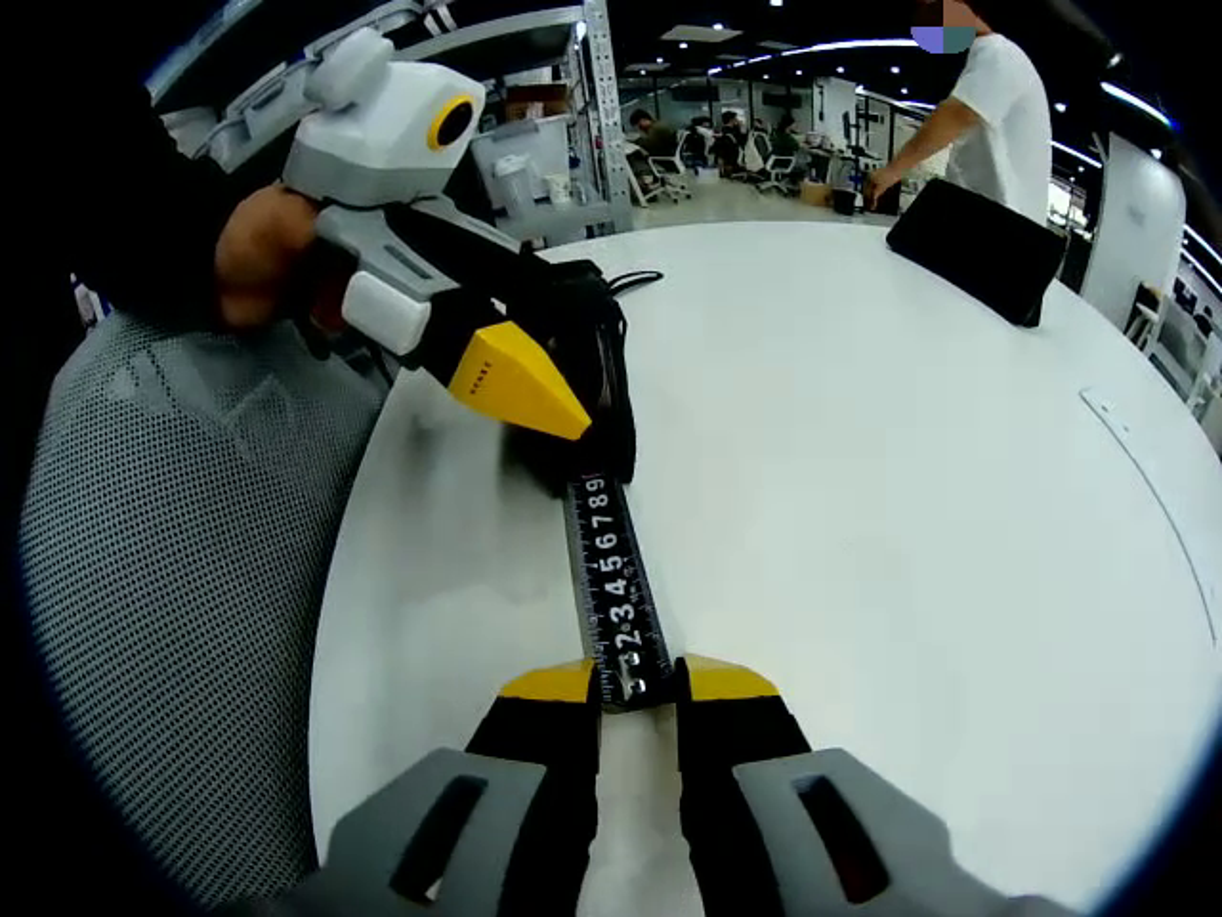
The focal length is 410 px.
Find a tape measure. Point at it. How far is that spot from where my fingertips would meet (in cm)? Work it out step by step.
Where the fingertips would meet: pixel (636, 653), depth ≈ 12.5 cm
Tape measure: pixel (625, 640), depth ≈ 11.7 cm
Ahead = object depth - fingertip depth = 11.7 - 12.5 = -0.8 cm
Right of the fingertips ≈ -0.4 cm
Down from the fingertips ≈ -0.9 cm
Straight-line distance = √(ahead² + right² + down²) = √((-0.8)² + (-0.4)² + (-0.9)²) = 1.3 cm
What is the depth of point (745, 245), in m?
0.40
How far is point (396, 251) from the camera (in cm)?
11.8
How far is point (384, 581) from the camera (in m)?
0.16
